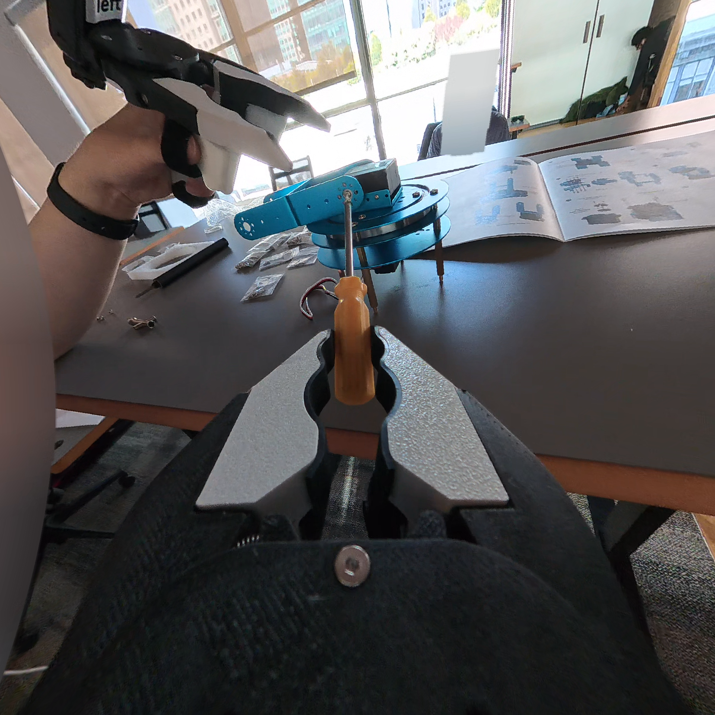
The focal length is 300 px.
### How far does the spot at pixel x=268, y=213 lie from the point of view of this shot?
10.1 in

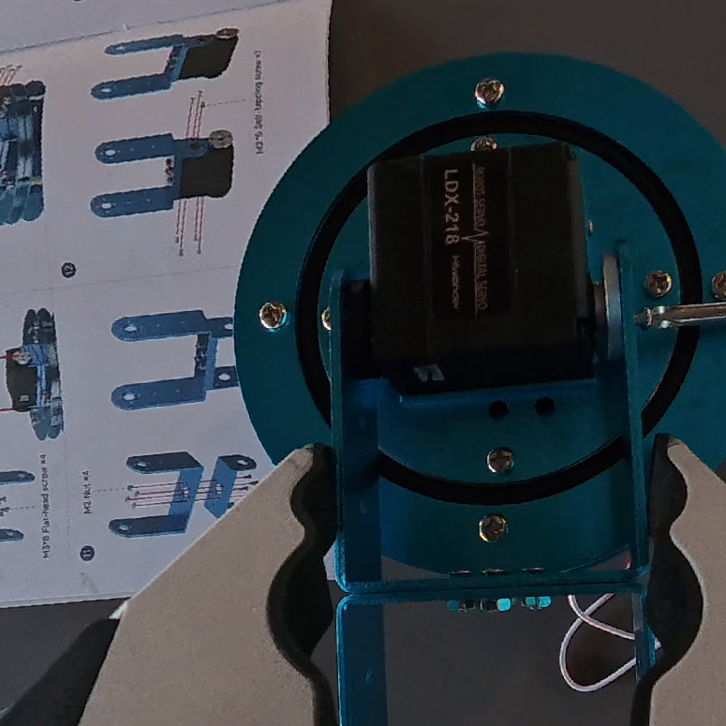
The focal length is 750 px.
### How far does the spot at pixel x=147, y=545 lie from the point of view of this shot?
10.2 in

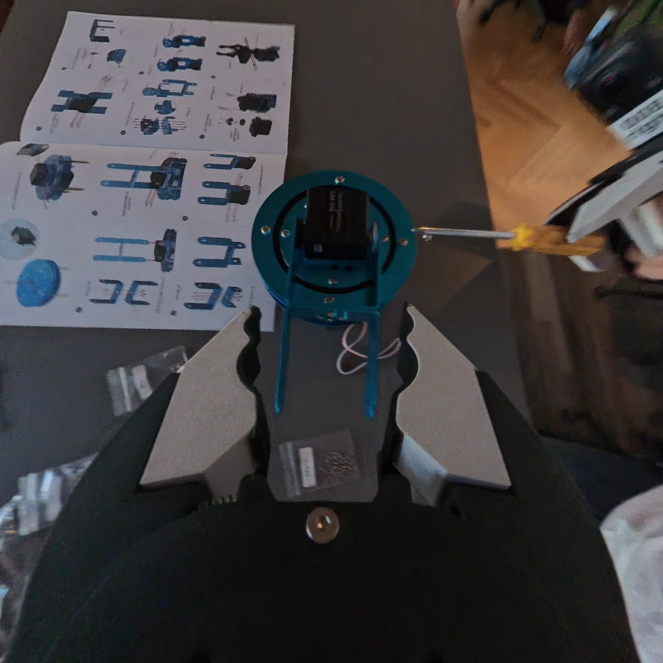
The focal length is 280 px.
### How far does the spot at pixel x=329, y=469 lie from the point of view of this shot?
9.1 in

